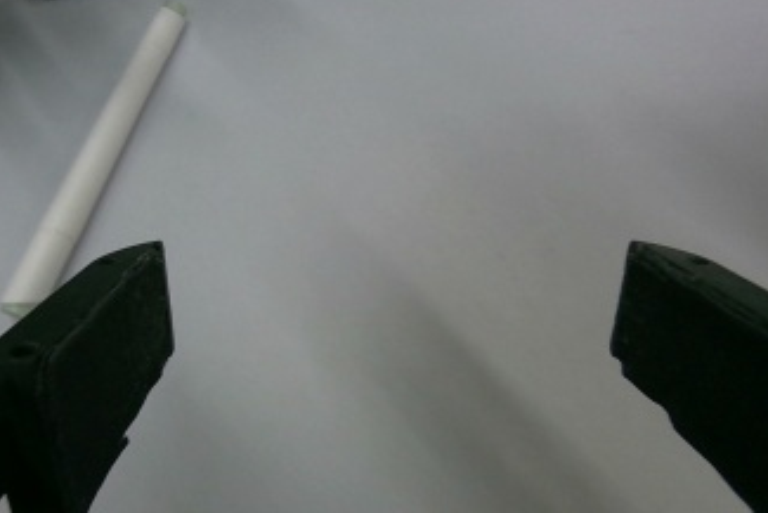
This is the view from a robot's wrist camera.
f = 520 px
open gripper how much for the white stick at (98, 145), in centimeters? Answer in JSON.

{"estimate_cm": 1.3}

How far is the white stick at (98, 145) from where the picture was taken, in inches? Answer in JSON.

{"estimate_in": 7.6}

